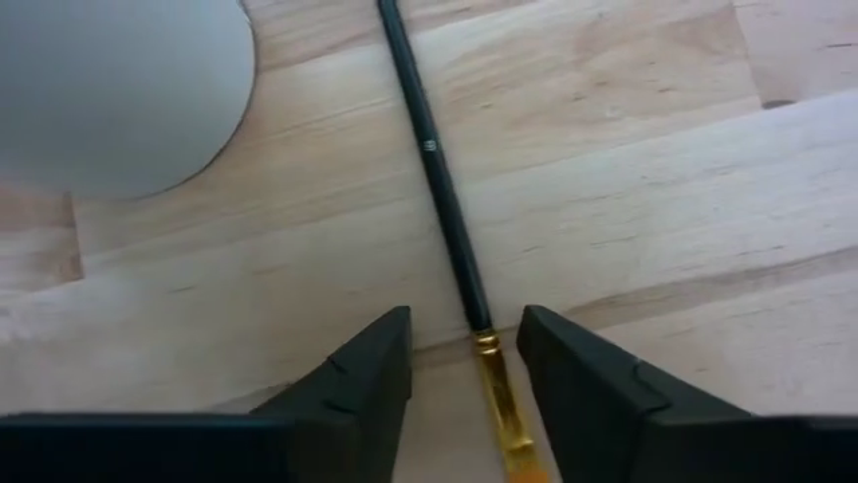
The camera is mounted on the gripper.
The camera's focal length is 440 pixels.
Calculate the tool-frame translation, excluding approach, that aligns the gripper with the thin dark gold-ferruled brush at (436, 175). 9 millimeters to the left, 33 millimeters up
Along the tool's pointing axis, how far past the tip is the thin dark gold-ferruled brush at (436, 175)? 22 millimeters
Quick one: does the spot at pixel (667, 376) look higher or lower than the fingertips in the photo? lower
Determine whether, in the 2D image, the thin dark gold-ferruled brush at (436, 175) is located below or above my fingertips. above
